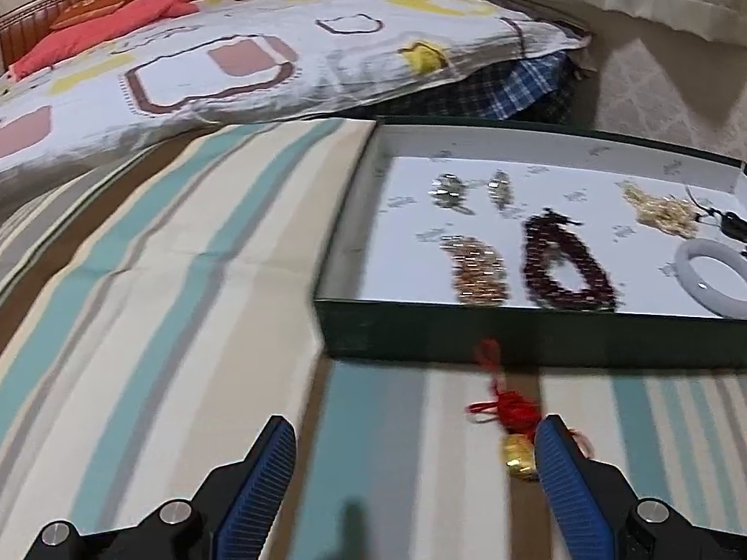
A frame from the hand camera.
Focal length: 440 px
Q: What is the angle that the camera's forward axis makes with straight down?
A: 49°
